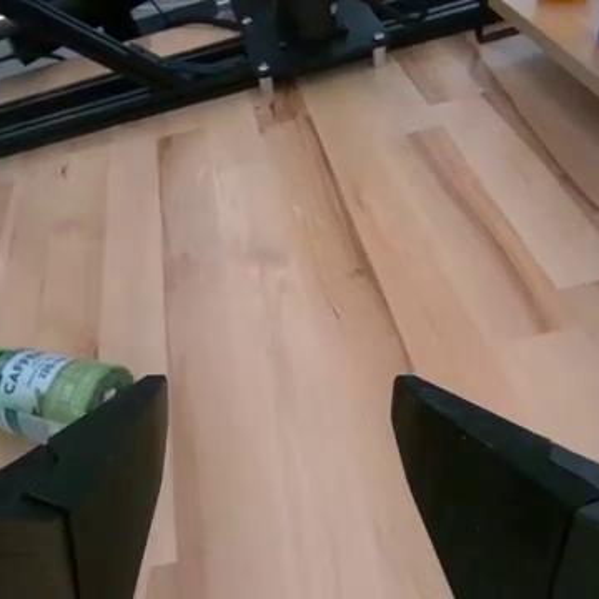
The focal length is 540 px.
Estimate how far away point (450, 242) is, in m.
0.34
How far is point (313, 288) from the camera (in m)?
0.35
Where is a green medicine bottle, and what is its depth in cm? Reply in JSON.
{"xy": [27, 390], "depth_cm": 28.1}
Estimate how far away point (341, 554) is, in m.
0.24
